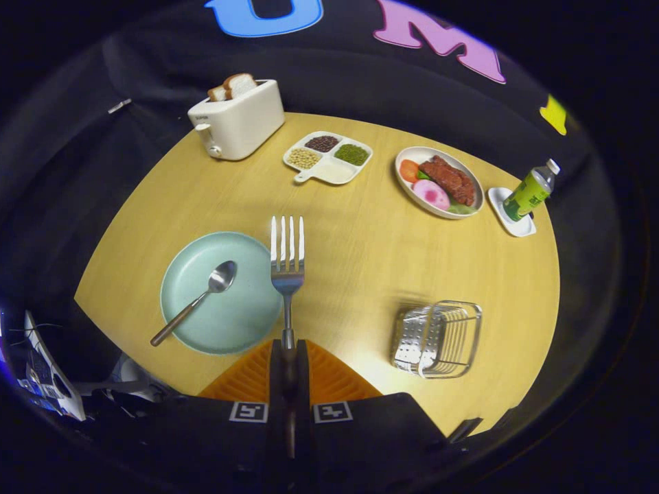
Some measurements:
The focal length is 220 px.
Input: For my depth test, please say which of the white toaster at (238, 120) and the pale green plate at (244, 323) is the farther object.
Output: The white toaster
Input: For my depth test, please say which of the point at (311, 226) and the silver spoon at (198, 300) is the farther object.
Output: The point at (311, 226)
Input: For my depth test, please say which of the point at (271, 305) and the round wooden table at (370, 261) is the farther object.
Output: The round wooden table at (370, 261)
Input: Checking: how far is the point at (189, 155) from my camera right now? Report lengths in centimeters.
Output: 47.9 cm
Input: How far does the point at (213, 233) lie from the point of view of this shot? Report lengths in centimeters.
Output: 32.7 cm
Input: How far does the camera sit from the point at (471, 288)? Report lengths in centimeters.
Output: 31.3 cm
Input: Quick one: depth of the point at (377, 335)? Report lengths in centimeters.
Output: 28.6 cm
